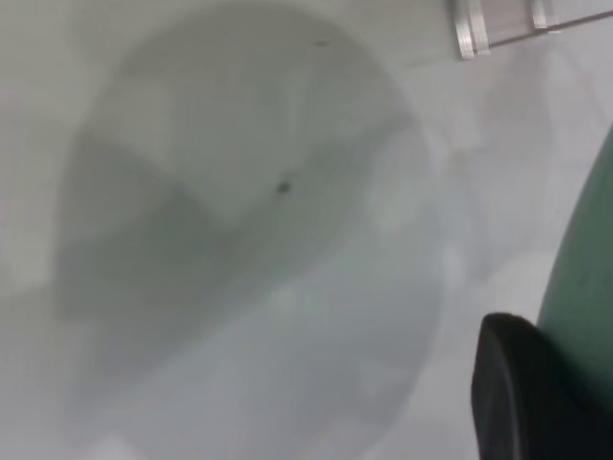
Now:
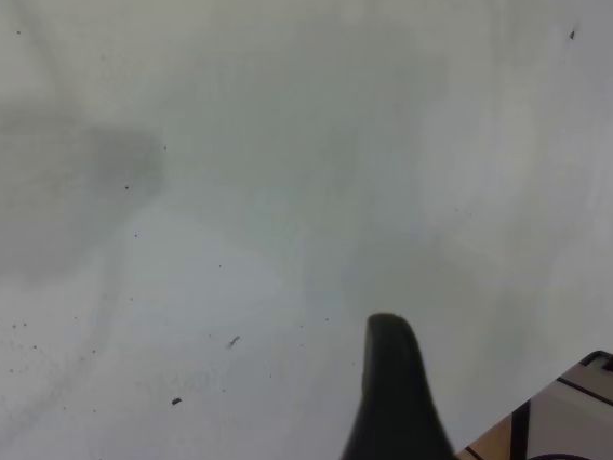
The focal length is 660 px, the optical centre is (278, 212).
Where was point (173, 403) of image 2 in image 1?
out of view
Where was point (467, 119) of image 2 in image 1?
[130, 343]
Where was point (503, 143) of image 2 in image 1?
[218, 347]
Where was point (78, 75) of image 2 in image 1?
out of view
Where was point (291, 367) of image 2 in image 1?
out of view
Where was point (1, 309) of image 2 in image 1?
out of view
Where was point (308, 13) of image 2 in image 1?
out of view
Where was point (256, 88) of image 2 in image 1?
out of view
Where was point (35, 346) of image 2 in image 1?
out of view
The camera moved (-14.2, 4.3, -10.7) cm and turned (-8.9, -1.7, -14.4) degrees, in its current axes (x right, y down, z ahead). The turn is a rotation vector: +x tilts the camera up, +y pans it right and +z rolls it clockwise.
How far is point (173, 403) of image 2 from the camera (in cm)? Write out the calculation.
Same point in image 1: out of view, so can't triangulate
Depth by eye ≈ 26.4 cm
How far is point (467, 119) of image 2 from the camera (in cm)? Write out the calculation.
Same point in image 1: (130, 343)
Lens distortion: small
Corrected for the turn = (130, 343) rotated by (8.9, 1.7, 14.4) degrees = (138, 202)
Shift in x = 138 - 467 = -329 px
Pixels from centre = 138 - 278 = -140 px
Depth = (focal length * move right - pixels from centre * move ahead) / shift = (660 * (-14.2) - (-140) * (-10.7)) / (-329) = (-9372 - 1498) / (-329) = -10870 / (-329) = 33.0 cm
